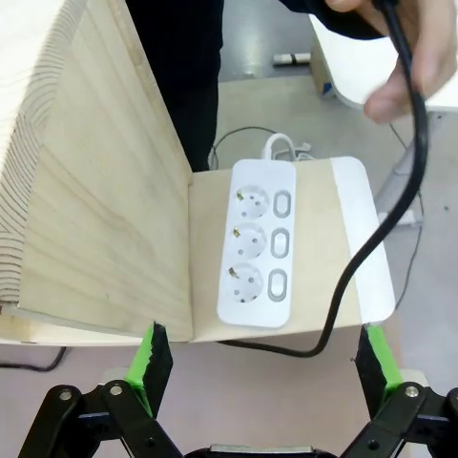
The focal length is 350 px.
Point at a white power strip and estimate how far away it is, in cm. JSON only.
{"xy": [254, 298], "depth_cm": 32.0}
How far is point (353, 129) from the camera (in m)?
1.52
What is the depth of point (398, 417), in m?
0.08
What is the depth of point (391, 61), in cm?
55.0
